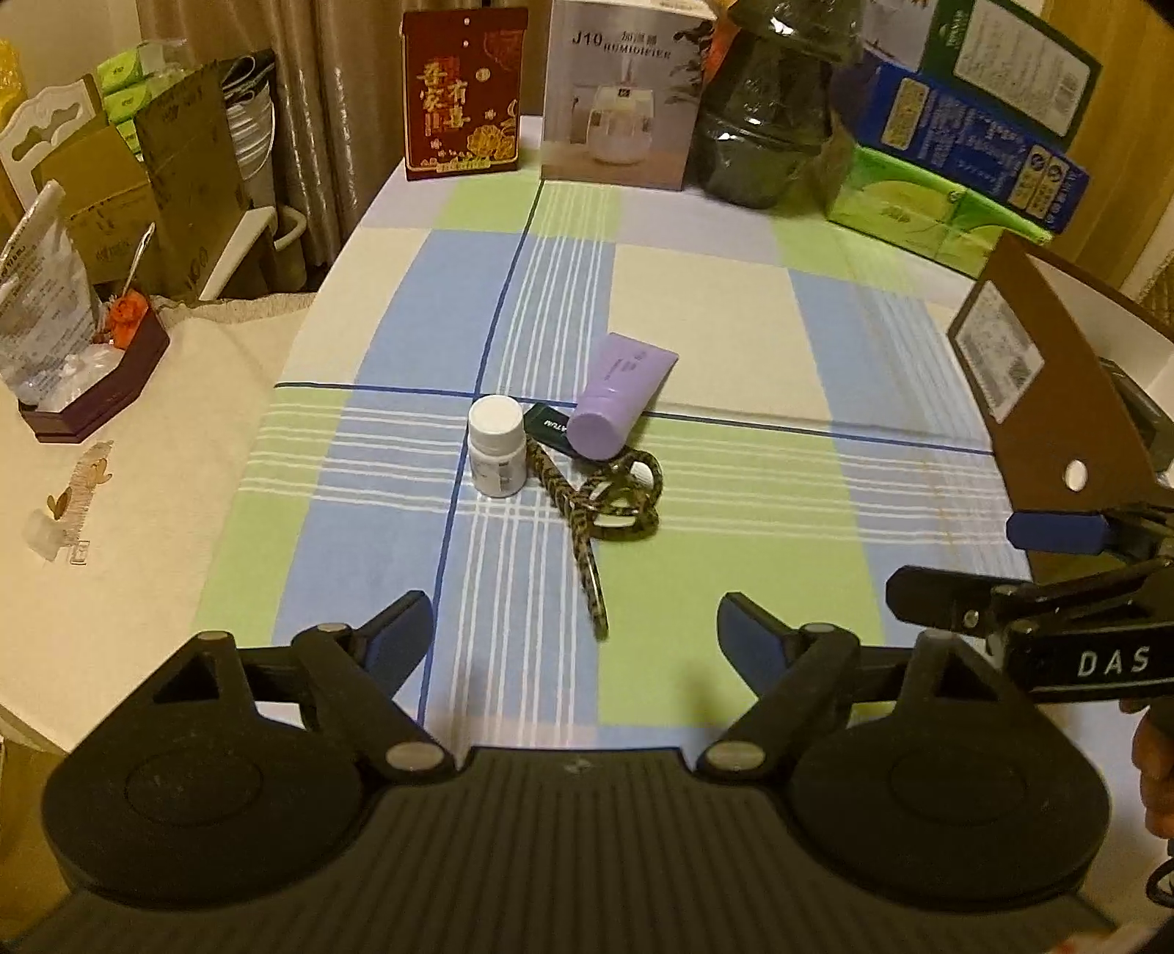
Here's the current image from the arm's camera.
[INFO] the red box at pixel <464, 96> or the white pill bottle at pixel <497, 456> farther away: the red box
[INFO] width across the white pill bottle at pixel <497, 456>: 27 mm
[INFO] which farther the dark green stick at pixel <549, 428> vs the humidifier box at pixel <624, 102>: the humidifier box
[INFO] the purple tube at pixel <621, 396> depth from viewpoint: 261 mm
